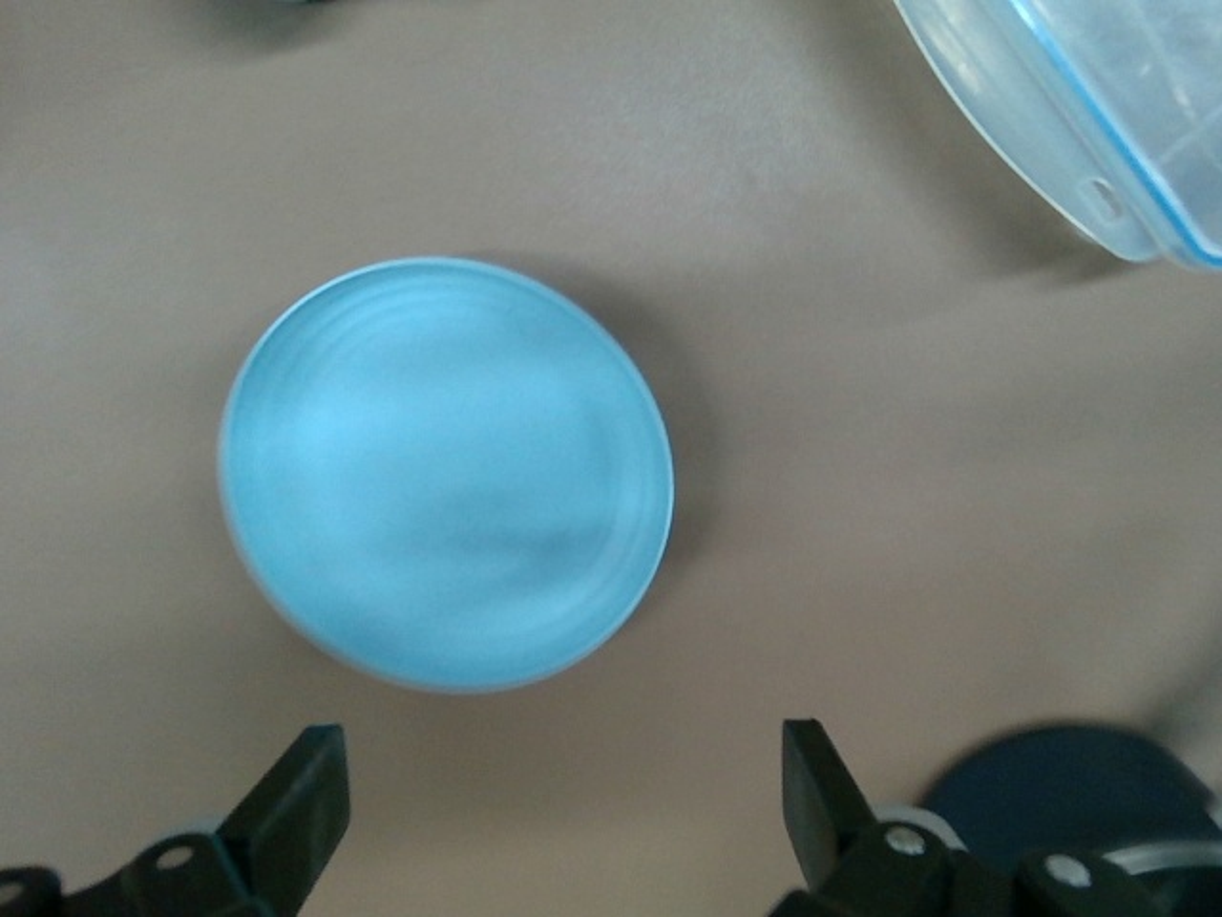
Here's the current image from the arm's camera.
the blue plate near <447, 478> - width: 8 inches.
